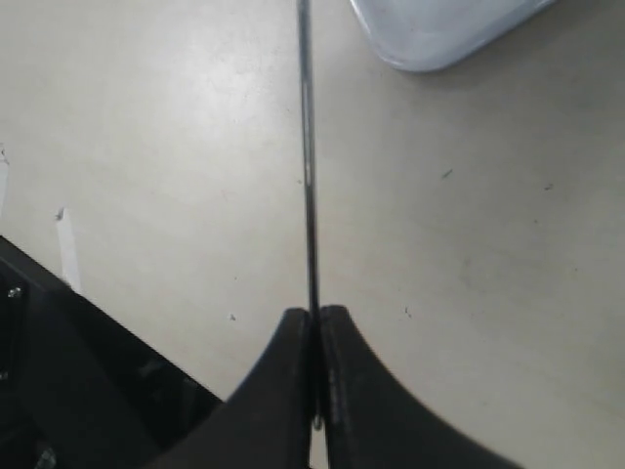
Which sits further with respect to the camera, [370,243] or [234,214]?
[234,214]

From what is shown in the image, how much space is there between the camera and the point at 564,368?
0.19 metres

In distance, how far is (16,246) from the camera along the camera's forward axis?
0.42 m

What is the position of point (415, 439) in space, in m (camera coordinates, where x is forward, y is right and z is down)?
(0.064, 0.014, 0.030)

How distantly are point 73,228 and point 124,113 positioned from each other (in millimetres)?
101

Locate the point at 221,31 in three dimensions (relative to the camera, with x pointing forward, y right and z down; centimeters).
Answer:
(28.0, -5.2, -10.6)

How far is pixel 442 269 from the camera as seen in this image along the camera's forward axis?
21.1cm

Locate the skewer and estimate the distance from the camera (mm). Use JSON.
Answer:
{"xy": [306, 146], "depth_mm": 247}

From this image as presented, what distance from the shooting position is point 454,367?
0.21m

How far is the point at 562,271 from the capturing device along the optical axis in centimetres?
18.6

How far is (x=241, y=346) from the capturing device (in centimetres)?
27.6

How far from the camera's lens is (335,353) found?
9.2 centimetres

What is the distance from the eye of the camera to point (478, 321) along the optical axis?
203 mm

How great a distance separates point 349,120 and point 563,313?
0.12 m

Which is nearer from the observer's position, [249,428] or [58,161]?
[249,428]

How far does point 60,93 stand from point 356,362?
37.1 cm

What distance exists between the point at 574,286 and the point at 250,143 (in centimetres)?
17.3

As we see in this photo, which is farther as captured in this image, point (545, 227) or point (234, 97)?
point (234, 97)

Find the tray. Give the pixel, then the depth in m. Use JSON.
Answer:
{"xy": [440, 29], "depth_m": 0.207}
